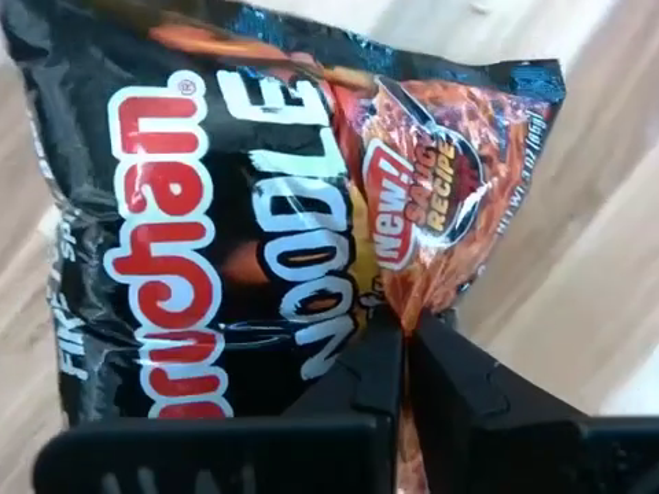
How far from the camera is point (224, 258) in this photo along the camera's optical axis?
8.6cm

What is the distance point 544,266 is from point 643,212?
0.033 meters

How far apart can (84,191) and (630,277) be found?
0.140 metres

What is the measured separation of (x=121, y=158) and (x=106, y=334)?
3.3 cm

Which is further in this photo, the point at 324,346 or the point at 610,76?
the point at 610,76

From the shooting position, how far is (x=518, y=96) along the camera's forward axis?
4.05 inches

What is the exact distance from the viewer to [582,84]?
0.381 feet

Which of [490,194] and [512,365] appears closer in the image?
[490,194]

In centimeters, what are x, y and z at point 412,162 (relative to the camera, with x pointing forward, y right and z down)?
(9.3, 1.8, -1.8)

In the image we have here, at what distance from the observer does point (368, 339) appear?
0.084m

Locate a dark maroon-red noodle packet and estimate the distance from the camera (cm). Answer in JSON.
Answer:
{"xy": [260, 206], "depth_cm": 8.6}

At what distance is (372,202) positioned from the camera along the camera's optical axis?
0.300ft

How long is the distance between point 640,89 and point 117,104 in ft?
0.425

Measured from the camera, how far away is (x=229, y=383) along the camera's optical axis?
0.292 feet

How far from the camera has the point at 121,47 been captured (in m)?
0.085

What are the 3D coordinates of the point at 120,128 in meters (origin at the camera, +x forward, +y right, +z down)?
(0.083, -0.038, -0.021)

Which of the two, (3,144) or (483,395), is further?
(3,144)

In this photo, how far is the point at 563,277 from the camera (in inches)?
4.86
